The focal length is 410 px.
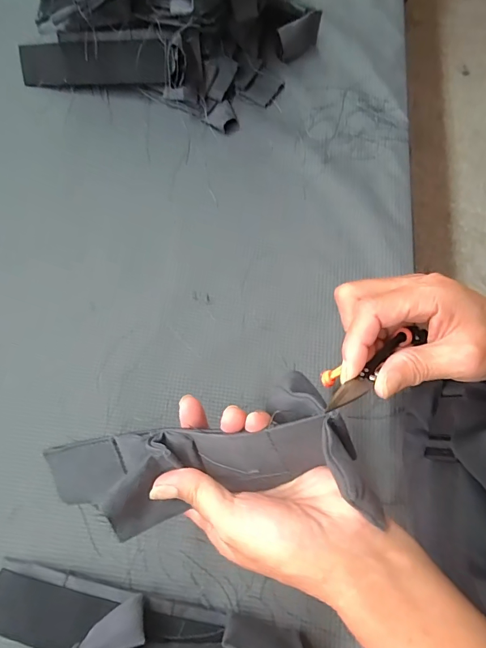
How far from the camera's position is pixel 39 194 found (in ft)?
1.637

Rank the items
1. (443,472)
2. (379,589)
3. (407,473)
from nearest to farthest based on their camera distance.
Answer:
(379,589) → (443,472) → (407,473)

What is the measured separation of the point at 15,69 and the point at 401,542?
57.3cm

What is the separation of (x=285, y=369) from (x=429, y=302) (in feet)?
0.523

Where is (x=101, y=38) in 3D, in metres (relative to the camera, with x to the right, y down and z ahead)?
(-0.146, -0.294, 0.421)

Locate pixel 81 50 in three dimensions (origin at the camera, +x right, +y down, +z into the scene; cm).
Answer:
(-17.1, -28.9, 43.1)

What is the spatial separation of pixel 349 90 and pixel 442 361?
36.8cm

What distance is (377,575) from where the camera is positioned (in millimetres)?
186

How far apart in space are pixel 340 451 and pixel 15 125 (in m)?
0.509

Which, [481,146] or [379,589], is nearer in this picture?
[379,589]

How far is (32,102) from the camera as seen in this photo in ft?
1.520

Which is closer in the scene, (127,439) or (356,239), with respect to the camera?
(127,439)

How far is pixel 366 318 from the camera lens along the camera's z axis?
8.57 inches

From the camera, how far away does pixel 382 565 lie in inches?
7.43

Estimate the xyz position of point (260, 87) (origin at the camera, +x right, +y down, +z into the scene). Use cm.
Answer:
(1.9, -26.3, 45.3)

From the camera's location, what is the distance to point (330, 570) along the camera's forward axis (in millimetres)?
185

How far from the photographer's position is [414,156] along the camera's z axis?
1.381 meters

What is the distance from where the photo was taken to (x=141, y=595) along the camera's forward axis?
11.02 inches

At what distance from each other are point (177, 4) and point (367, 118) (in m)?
0.218

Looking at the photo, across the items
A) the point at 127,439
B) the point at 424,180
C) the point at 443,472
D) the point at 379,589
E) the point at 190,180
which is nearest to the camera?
the point at 379,589

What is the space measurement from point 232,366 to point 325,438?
16.8cm

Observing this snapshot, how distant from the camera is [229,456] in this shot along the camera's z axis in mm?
226

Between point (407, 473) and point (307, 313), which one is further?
point (307, 313)
